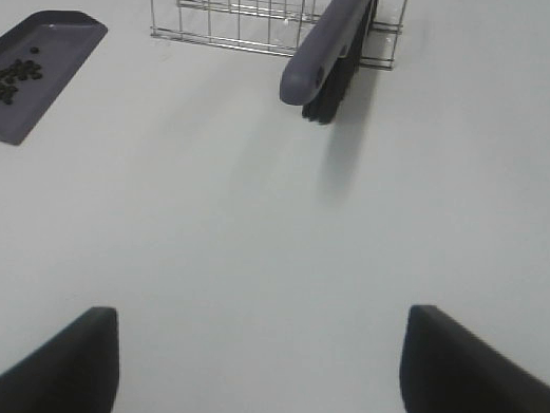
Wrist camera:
The surface at (440, 173) sits 51.4 centimetres from the camera.
The picture puts the brush near (329, 39) at a depth of 43.8 centimetres.
The surface at (206, 338) and the surface at (328, 192) differ in depth, and the closer of them is the surface at (206, 338).
The estimated depth of the surface at (155, 210) from the camera is 46.9 centimetres.
By my estimate, the surface at (391, 297) is 42.1 centimetres from the camera.
The distance from the camera to the surface at (43, 40) is 63.1 centimetres.
